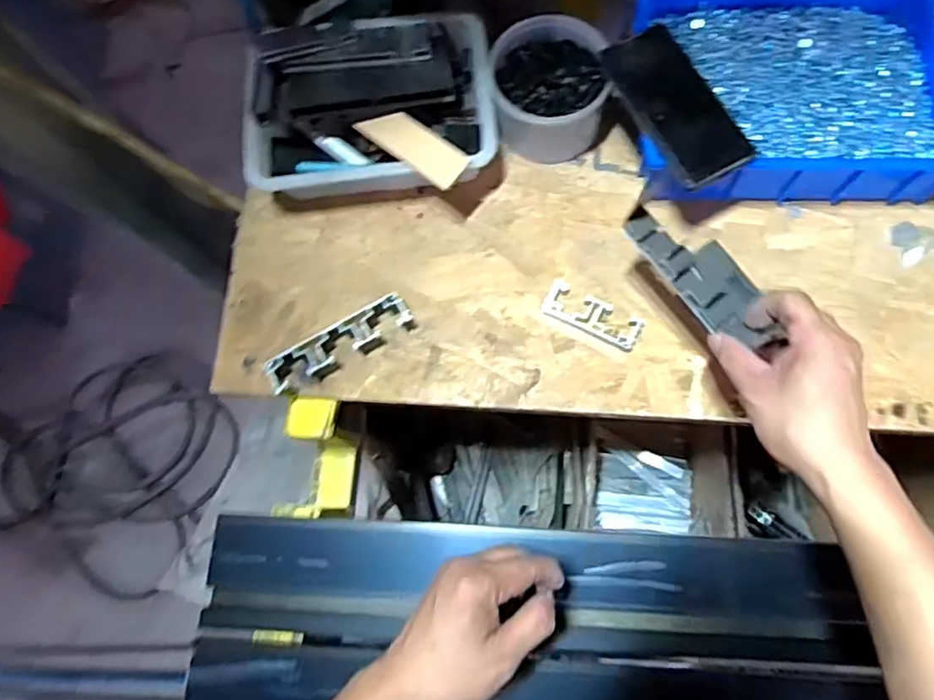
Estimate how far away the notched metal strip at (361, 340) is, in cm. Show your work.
Edge pixels: (270, 385), (410, 309)
True size across the line of sight ≈ 14.9 cm
Size in the image = √((410 - 270)² + (385 - 309)²) = 159 px
Focal length ≈ 640 px
Depth = focal length · true size / size in the image = 640 · 14.9 / 159 = 60.0 cm
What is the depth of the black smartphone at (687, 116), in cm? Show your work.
Edge pixels: (625, 39), (725, 176)
True size across the line of sight ≈ 15.2 cm
Size in the image = √((725 - 625)² + (176 - 39)²) = 170 px
Depth = focal length · true size / size in the image = 640 · 15.2 / 170 = 57.2 cm
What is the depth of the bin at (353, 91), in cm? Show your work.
Edge pixels: (243, 114), (496, 114)
True size across the line of sight ≈ 25.2 cm
Size in the image = 496 - 243 = 253 px
Depth = focal length · true size / size in the image = 640 · 25.2 / 253 = 63.7 cm
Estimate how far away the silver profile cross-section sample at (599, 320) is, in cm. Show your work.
Edge pixels: (545, 295), (639, 340)
True size across the line of sight ≈ 9.9 cm
Size in the image = √((639 - 545)² + (340 - 295)²) = 104 px
Depth = focal length · true size / size in the image = 640 · 9.9 / 104 = 60.9 cm
